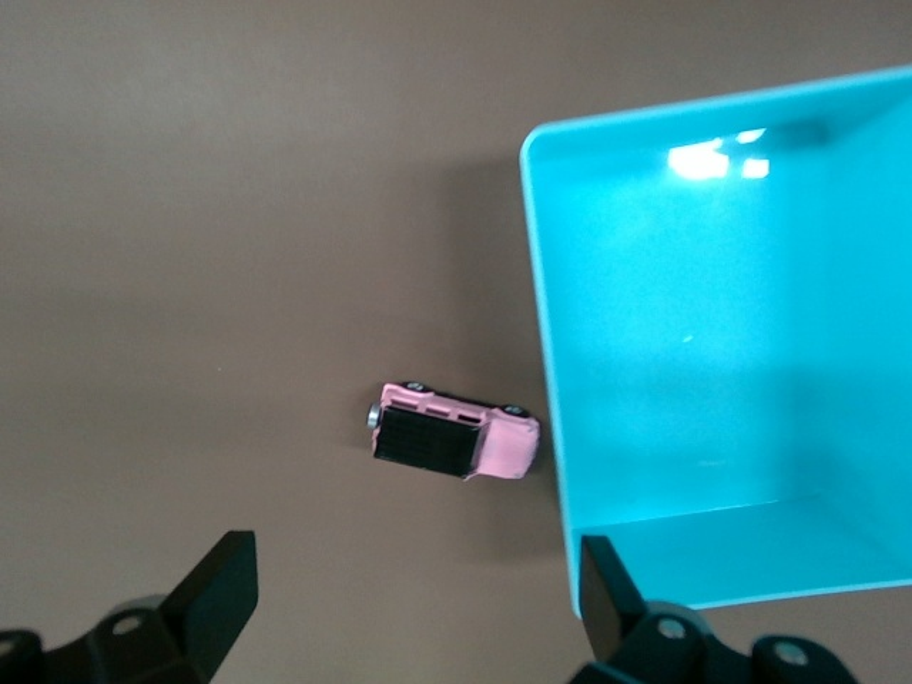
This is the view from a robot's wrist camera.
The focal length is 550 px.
(1) If the image were mirrored left to right before planning, on which side, right or left, would the glossy turquoise plastic box at pixel (x=723, y=241) appear?
Solution: left
(2) If the image were flipped top to bottom before planning, on which side, left or right, would the glossy turquoise plastic box at pixel (x=723, y=241) appear?
Solution: right
